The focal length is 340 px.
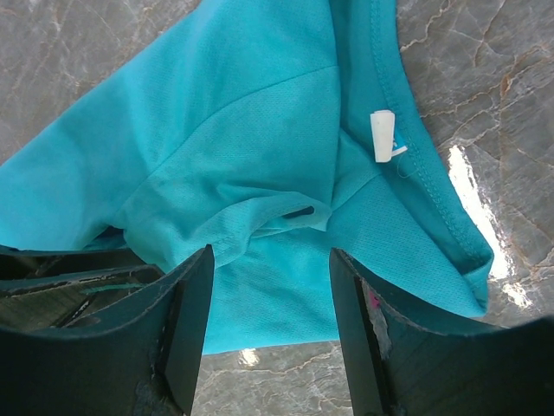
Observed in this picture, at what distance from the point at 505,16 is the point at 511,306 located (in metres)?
0.146

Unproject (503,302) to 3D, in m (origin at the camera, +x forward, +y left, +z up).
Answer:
(0.182, -0.124, -0.051)

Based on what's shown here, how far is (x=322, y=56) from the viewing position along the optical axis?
0.175 meters

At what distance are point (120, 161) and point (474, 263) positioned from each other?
8.95 inches

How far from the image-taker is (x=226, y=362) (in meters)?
0.262

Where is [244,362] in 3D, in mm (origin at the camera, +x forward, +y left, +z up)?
(255, 24, -116)

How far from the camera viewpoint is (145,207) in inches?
8.63

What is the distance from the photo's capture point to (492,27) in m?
0.161

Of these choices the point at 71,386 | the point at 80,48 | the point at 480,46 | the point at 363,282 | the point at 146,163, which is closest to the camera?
the point at 71,386

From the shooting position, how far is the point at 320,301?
213 mm

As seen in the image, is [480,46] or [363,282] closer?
[363,282]

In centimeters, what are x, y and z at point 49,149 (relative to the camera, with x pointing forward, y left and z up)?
(26.4, 17.8, 4.7)

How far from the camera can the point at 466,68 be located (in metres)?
0.168

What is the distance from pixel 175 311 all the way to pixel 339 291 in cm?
6.3

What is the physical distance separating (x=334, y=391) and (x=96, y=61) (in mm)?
296

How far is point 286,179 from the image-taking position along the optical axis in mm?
200

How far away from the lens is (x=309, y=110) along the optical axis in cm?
18.6

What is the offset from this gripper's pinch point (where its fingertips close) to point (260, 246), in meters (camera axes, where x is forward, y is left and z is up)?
(0.069, 0.008, -0.003)

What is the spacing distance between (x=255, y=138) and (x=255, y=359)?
0.162m

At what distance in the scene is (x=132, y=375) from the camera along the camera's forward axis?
65mm

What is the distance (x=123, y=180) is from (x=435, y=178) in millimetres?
196

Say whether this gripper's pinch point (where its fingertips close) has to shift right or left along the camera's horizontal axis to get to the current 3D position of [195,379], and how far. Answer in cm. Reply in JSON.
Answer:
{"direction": "left", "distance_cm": 2.6}

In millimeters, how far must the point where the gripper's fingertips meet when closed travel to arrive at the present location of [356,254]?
60

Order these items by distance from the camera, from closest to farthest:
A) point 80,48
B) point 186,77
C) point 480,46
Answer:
point 480,46
point 186,77
point 80,48

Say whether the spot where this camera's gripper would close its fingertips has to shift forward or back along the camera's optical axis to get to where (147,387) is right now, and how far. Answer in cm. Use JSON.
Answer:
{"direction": "back", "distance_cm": 7.6}

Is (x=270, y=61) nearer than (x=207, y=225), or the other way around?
(x=270, y=61)

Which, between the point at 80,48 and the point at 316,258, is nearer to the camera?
the point at 316,258
